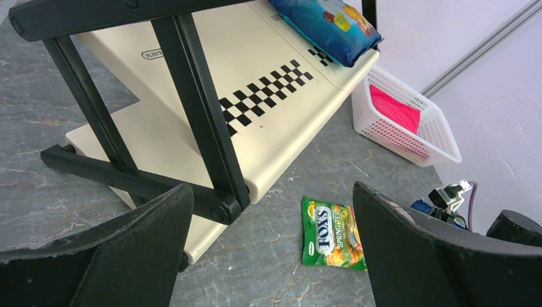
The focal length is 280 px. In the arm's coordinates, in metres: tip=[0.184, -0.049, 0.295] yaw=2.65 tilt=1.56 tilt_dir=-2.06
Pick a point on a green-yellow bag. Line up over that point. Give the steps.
Green-yellow bag: pixel (332, 232)
Spot straight below the gripper: (169, 296)
Offset right in the picture ≈ 0.264 m
Offset up in the picture ≈ 0.130 m
Picture right, in the arm's axes = (cos(yaw), sin(yaw)) = (cos(2.65), sin(2.65)) = (-0.882, 0.472)
Picture up, in the arm's axes = (-sin(yaw), cos(yaw)) = (-0.472, -0.882)
Move = offset right × picture right + offset up × picture up = 0.264 × (-0.882, 0.472) + 0.130 × (-0.472, -0.882) = (-0.294, 0.010) m
Goal = tip + move = (0.184, -0.049) + (-0.294, 0.010) = (-0.110, -0.039) m
Distance to move = √((-0.294)² + 0.010²) = 0.294 m
Lined up before the move (within 0.02 m)? 0.294 ≥ 0.02, so no
